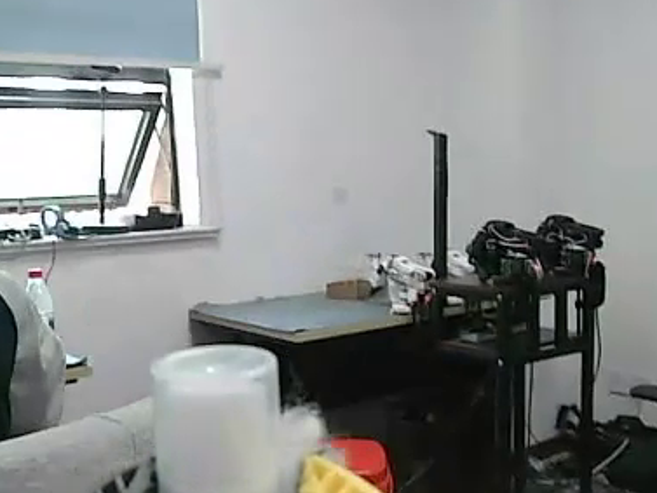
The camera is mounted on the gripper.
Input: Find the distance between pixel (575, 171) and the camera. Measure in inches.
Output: 111.7 inches.
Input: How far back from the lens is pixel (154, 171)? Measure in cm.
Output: 222.9 centimetres.
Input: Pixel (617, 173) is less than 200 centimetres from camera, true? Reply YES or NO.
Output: NO.
